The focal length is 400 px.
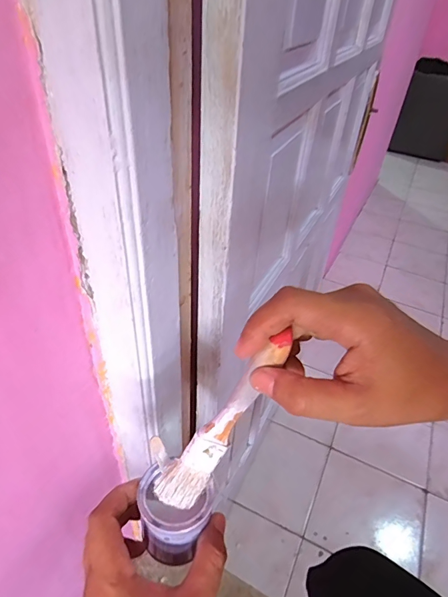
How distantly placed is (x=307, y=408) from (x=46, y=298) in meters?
0.237

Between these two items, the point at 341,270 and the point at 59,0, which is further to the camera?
the point at 341,270

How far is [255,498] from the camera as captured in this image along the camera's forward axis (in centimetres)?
114.1

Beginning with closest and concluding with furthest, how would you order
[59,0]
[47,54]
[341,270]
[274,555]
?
[59,0] < [47,54] < [274,555] < [341,270]

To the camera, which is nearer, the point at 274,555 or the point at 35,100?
the point at 35,100

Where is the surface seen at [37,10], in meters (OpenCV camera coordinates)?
(-0.106, -0.164, 0.225)

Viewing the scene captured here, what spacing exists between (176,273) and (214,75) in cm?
17.3

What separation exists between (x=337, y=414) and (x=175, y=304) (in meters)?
0.227

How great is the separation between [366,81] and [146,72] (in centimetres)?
79.0

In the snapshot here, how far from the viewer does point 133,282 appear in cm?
33.5

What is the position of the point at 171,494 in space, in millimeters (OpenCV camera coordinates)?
(-37, 140, 283)

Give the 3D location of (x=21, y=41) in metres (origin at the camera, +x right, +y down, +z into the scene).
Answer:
(-0.122, -0.155, 0.238)

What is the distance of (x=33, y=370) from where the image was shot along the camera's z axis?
1.164 ft

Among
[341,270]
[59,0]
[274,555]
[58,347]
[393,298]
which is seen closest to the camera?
[59,0]

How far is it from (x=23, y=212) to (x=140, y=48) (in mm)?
137

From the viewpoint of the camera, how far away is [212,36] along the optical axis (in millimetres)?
300

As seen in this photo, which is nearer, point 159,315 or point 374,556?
point 159,315

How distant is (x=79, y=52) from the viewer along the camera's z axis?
0.753ft

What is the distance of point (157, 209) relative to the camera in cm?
31.6

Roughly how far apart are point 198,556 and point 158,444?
0.080 meters

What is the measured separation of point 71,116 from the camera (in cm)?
25.8

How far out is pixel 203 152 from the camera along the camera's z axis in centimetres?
36.0

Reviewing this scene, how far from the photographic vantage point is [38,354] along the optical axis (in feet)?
1.152
